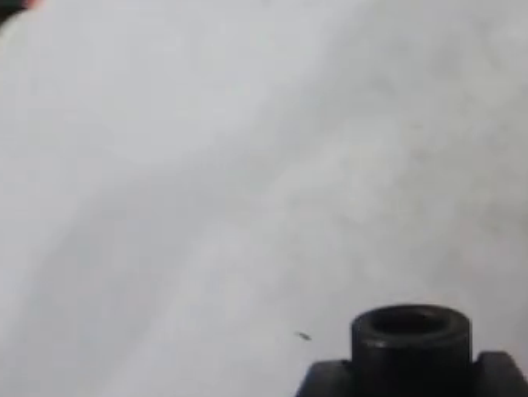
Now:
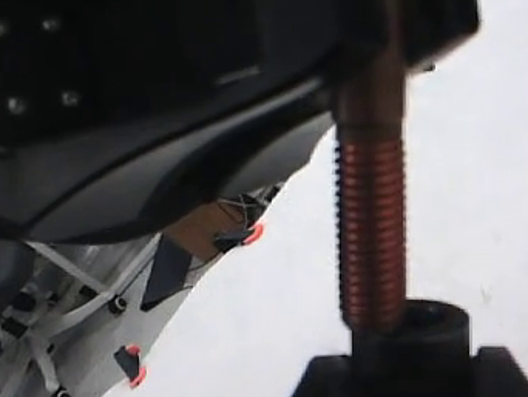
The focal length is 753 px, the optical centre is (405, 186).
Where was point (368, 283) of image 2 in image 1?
moved
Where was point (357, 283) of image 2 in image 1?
moved
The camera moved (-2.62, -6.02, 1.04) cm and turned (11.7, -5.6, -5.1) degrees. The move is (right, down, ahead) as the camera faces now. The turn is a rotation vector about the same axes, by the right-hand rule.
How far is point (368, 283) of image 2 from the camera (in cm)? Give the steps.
In image 1: it moved, so can't triangulate
Estimated depth: about 10.1 cm
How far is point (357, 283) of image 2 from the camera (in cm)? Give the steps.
In image 1: it moved, so can't triangulate
Estimated depth: about 10.1 cm
